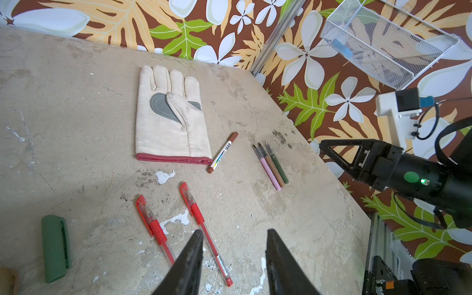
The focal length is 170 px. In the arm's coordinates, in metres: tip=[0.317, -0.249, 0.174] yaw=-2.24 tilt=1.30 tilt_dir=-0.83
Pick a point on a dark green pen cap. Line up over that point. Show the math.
Dark green pen cap: pixel (56, 249)
Going straight down, the gripper lands at: (165, 285)
Error right in the picture ≈ -0.110 m
Error up in the picture ≈ 0.019 m
Picture right, in the arm's axes = (cos(yaw), sin(yaw)) = (cos(-2.24), sin(-2.24)) = (-0.620, -0.784)
Picture up, in the arm's axes = (-sin(yaw), cos(yaw)) = (0.784, -0.620)
Move = error right · picture right + error up · picture up = -0.110 · (-0.620, -0.784) + 0.019 · (0.784, -0.620) = (0.083, 0.074) m
Target = tip + move = (0.317, -0.249) + (0.083, 0.074) = (0.400, -0.175) m
Distance to move = √(0.083² + 0.074²) = 0.111 m
Lined up already (within 0.02 m)? 0.111 ≥ 0.02, so no
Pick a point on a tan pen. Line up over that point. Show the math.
Tan pen: pixel (268, 158)
Going straight down, the gripper lands at: (165, 285)
Error right in the picture ≈ 0.183 m
Error up in the picture ≈ 0.246 m
Picture right, in the arm's axes = (cos(yaw), sin(yaw)) = (cos(-2.24), sin(-2.24)) = (-0.620, -0.784)
Picture up, in the arm's axes = (-sin(yaw), cos(yaw)) = (0.784, -0.620)
Move = error right · picture right + error up · picture up = 0.183 · (-0.620, -0.784) + 0.246 · (0.784, -0.620) = (0.079, -0.296) m
Target = tip + move = (0.317, -0.249) + (0.079, -0.296) = (0.396, -0.545) m
Distance to move = √(0.079² + (-0.296)²) = 0.306 m
Lined up already (within 0.02 m)? 0.306 ≥ 0.02, so no
